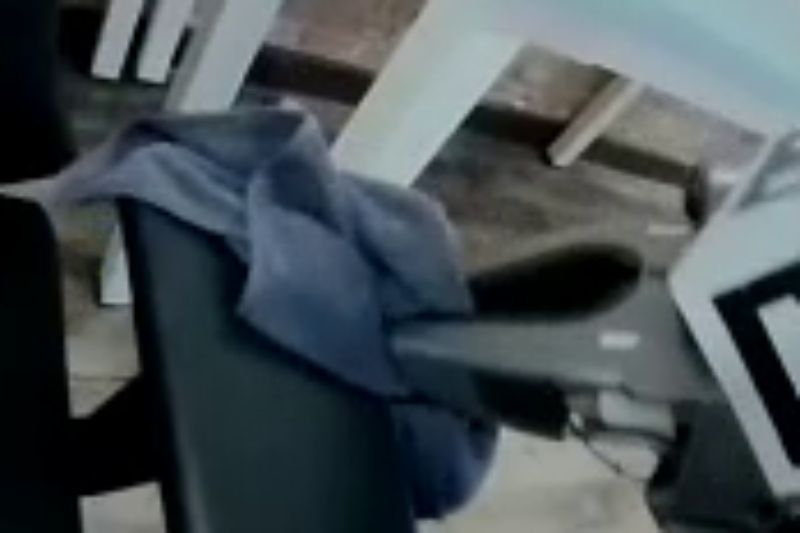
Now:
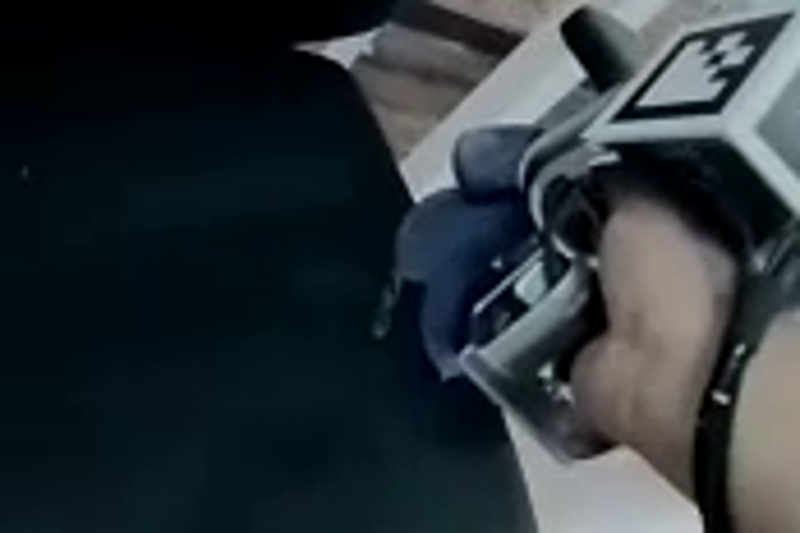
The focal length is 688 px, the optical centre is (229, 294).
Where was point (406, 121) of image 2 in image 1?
hidden
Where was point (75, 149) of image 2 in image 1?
out of view
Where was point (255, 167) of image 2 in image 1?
out of view
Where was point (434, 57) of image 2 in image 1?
hidden
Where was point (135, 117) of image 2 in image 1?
out of view
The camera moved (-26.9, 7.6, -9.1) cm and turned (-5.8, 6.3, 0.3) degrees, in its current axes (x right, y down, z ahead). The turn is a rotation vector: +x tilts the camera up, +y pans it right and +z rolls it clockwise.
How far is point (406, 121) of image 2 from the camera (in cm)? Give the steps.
Match in image 1: hidden, so can't triangulate
Depth ≈ 138.2 cm
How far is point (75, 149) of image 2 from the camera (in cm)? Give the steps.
Match in image 1: out of view, so can't triangulate
Depth ≈ 37.3 cm
